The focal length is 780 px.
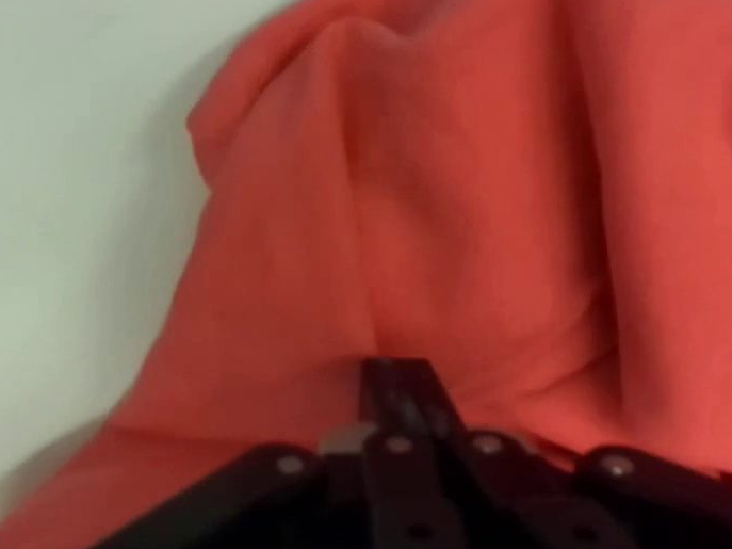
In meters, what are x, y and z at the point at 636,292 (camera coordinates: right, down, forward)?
(0.057, 0.004, 0.179)

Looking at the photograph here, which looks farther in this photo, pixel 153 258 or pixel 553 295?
pixel 153 258

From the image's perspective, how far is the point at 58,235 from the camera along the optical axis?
8.07 inches

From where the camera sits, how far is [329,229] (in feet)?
0.576

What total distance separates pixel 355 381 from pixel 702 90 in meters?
0.093

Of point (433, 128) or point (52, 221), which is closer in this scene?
point (433, 128)

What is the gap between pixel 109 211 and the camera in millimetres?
206

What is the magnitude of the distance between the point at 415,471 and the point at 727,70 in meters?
0.112

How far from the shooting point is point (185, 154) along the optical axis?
208 millimetres

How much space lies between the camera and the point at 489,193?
0.593 ft

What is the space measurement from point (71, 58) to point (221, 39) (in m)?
0.040

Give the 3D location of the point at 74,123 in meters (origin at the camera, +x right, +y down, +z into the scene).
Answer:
(-0.078, -0.041, 0.203)

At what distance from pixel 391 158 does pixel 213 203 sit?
4.2 cm

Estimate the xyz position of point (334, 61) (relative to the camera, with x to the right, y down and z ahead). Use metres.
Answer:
(-0.008, -0.049, 0.183)

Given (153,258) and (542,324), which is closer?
(542,324)

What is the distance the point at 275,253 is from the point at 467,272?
4.4cm

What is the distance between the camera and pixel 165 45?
8.03 inches

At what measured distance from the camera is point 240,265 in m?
0.179

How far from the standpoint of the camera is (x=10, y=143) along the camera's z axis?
0.201 m

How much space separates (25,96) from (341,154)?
90 mm

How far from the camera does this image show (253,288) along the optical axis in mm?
179
